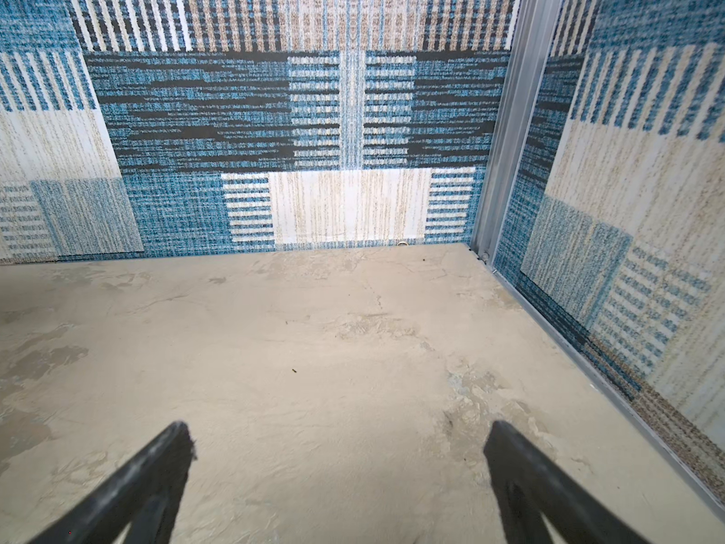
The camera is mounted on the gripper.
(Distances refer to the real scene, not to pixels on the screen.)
How long would a straight line from point x=595, y=460 to point x=529, y=240 be? Tell me briefly.
Answer: approx 29.2 cm
What's the z-distance of point x=202, y=130 from the camera? Tell me briefly.
Answer: Close to 41.1 cm.
Can you estimate how far point x=650, y=255 is from point x=296, y=364? Answer in a sentence.
Answer: The distance is about 34.0 cm.
Depth-wise, which is further back, point x=595, y=460 or point x=210, y=96? Tell me briefly.
Answer: Point x=210, y=96, I'd say.
What's the z-distance of point x=650, y=255 from the camera? Answer in a sentence.
Answer: It's about 30.2 cm away.
